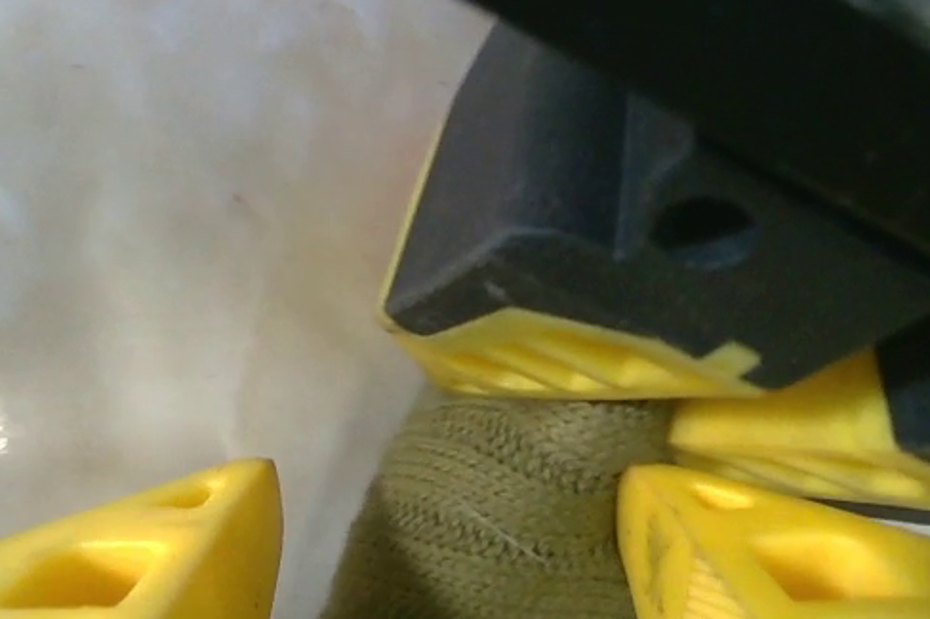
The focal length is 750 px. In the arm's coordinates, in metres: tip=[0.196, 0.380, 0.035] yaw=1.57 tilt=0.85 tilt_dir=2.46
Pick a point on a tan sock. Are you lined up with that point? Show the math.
Tan sock: at (481, 557)
Spot straight below the gripper: (462, 497)
Offset right in the image ≈ -0.002 m
Offset up in the image ≈ -0.006 m
Image right, in the arm's axes = (cos(yaw), sin(yaw)) = (cos(1.57), sin(1.57)) = (0.001, 1.000)
Image up, in the arm's axes = (-sin(yaw), cos(yaw)) = (-1.000, 0.001)
Move = offset right · image right + offset up · image up = -0.002 · (0.001, 1.000) + (-0.006) · (-1.000, 0.001) = (0.006, -0.002) m
Goal = tip + move = (0.196, 0.380) + (0.006, -0.002) = (0.202, 0.378) m
Distance to move = √(0.006² + (-0.002)²) = 0.006 m
Lined up (within 0.02 m)? 0.006 < 0.02, so yes
